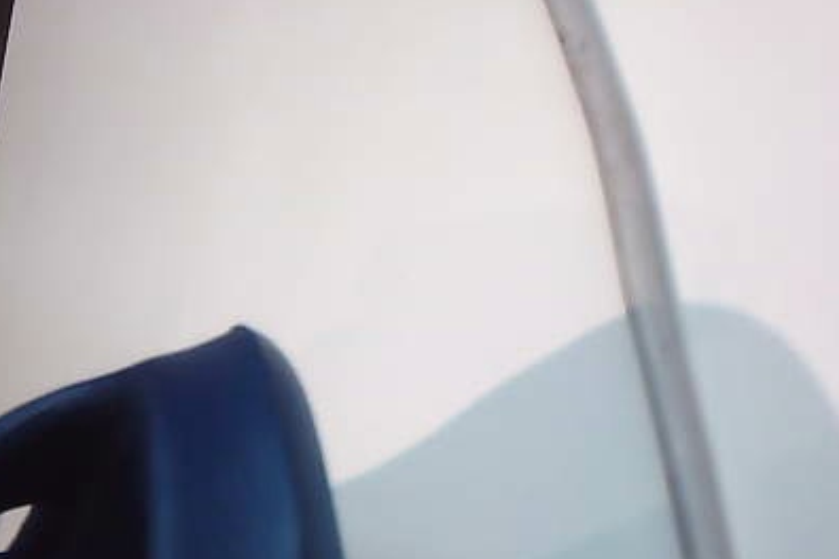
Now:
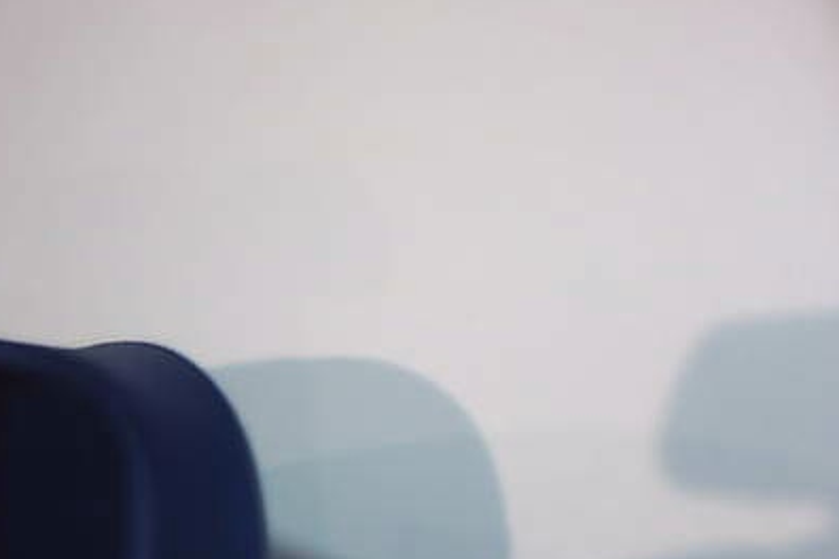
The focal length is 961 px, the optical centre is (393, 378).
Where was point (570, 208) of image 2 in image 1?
[440, 197]
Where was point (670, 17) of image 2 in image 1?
[475, 55]
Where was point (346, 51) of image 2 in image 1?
[330, 131]
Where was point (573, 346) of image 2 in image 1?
[447, 285]
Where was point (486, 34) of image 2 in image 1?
[393, 96]
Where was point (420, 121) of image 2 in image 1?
[368, 165]
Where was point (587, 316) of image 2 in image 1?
[452, 264]
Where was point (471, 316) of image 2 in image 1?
[401, 284]
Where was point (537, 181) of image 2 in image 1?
[423, 185]
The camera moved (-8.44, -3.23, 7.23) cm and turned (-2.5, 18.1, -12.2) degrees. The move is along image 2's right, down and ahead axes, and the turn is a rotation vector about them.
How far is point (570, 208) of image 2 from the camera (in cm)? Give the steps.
Match in image 1: (440, 197)
Lens distortion: small
With the camera's turn undone = (440, 197) rotated by (2.5, -18.1, 12.2) degrees = (176, 129)
Shift in x = 176 - 570 = -394 px
Pixels from centre = 176 - 393 = -217 px
Depth = (focal length * move right - pixels from centre * move ahead) / shift = (961 * (-8.44) - (-217) * 7.23) / (-394) = (-8110.84 - (-1568.91)) / (-394) = -6541.93 / (-394) = 16.6 cm
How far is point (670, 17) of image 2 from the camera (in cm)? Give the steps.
Match in image 1: (475, 55)
Lens distortion: small
With the camera's turn undone = (475, 55) rotated by (2.5, -18.1, 12.2) degrees = (243, -4)
Shift in x = 243 - 670 = -427 px
Pixels from centre = 243 - 393 = -150 px
Depth = (focal length * move right - pixels from centre * move ahead) / shift = (961 * (-8.44) - (-150) * 7.23) / (-427) = (-8110.84 - (-1084.5)) / (-427) = -7026.34 / (-427) = 16.5 cm
